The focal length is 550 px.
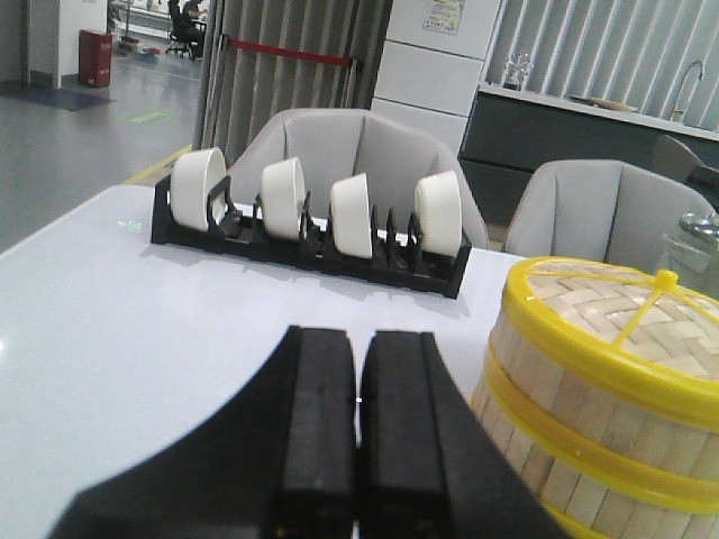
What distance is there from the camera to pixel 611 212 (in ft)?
3.719

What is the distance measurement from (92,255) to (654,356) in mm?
572

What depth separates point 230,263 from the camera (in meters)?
0.690

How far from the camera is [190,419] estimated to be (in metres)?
0.418

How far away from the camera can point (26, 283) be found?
552 millimetres

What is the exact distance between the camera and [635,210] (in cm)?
112.5

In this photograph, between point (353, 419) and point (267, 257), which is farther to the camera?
point (267, 257)

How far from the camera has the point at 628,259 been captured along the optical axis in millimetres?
1116

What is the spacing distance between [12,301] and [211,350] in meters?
0.193

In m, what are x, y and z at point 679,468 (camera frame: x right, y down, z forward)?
(0.196, 0.138, 0.342)

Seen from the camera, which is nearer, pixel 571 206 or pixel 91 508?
pixel 91 508

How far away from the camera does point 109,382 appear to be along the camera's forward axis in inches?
17.29

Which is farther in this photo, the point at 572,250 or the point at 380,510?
the point at 572,250

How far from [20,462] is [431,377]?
360 millimetres

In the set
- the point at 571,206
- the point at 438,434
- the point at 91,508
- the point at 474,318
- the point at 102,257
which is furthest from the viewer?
the point at 571,206

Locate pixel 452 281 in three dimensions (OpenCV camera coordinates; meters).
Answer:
(0.120, 0.048, 0.720)

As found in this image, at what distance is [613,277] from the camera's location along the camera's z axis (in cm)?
43.3

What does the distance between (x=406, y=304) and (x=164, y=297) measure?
28.1 cm

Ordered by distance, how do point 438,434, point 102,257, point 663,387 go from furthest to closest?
1. point 102,257
2. point 663,387
3. point 438,434

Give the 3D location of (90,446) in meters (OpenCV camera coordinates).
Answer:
(-0.182, 0.136, 0.374)

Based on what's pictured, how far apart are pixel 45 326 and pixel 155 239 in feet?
0.717

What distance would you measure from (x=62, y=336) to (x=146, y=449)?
16.3cm

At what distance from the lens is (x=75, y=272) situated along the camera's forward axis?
593 mm
